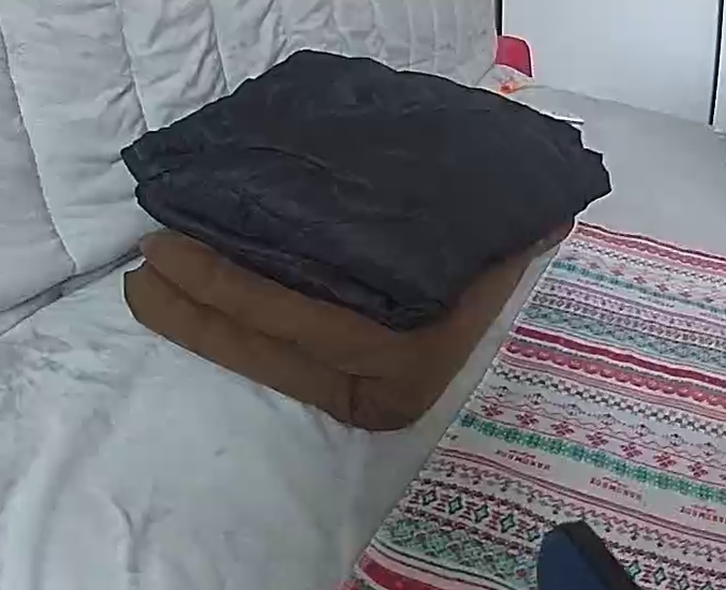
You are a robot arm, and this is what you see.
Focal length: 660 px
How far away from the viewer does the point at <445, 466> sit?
Roughly 42.6 cm.
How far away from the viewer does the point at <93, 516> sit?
Roughly 35.5 cm.
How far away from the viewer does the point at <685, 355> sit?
Roughly 55.6 cm.
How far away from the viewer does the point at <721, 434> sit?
Roughly 46.5 cm.
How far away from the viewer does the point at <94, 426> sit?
Roughly 42.3 cm.
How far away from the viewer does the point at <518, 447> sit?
Roughly 44.6 cm.
